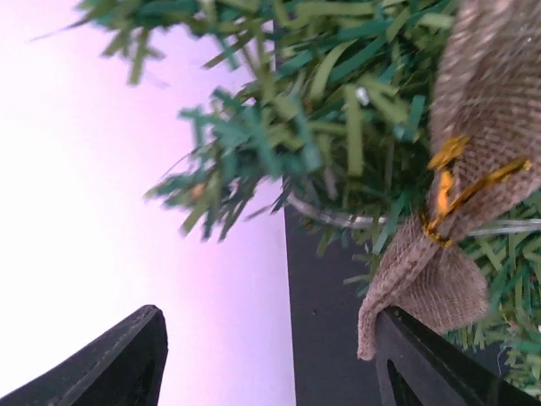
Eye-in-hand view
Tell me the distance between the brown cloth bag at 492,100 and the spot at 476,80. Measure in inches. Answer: 0.2 in.
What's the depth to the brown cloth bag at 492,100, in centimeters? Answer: 6.8 cm.
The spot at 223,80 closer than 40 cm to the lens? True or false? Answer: False.
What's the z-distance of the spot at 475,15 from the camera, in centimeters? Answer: 6.0 cm.
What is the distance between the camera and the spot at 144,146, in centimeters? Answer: 57.7 cm.
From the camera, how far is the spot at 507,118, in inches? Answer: 2.7 in.
